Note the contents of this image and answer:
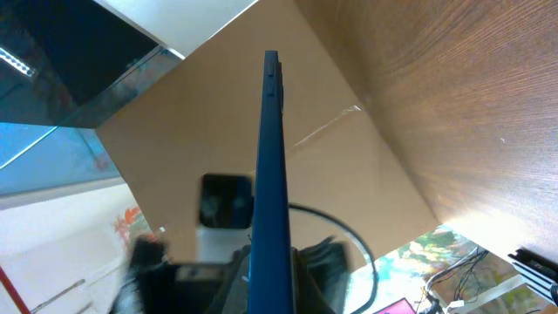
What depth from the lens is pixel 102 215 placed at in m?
2.935

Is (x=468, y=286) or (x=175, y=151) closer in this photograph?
(x=175, y=151)

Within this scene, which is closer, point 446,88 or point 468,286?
point 446,88

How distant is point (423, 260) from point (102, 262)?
3024 mm

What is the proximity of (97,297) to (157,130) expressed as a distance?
108.52 inches

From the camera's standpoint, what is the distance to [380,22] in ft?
1.364

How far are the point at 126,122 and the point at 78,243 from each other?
2489 millimetres

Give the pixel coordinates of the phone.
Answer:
(271, 157)

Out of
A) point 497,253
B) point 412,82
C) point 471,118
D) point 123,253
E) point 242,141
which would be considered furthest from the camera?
point 123,253

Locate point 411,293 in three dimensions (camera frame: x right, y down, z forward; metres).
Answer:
(1.051, 1.069, 2.197)

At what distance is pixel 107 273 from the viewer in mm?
2884

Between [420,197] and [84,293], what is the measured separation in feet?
10.428

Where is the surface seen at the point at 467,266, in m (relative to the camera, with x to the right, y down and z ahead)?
(1.408, 0.808, 2.066)

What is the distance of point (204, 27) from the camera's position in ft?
2.629

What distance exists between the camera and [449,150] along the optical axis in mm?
453

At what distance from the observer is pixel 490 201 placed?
42.6 centimetres

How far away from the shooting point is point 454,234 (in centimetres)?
219.1

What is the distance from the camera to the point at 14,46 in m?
0.810
